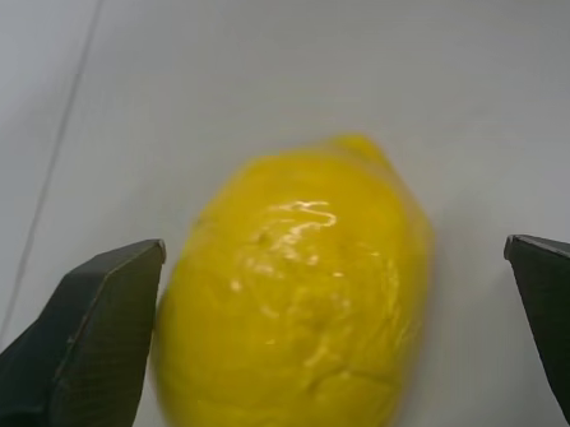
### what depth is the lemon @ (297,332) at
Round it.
approximately 3 inches

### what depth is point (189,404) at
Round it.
approximately 3 inches

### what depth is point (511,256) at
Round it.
approximately 4 inches

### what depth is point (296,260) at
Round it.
approximately 3 inches

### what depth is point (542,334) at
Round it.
approximately 3 inches

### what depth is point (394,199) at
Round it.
approximately 4 inches

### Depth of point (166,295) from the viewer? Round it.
approximately 4 inches

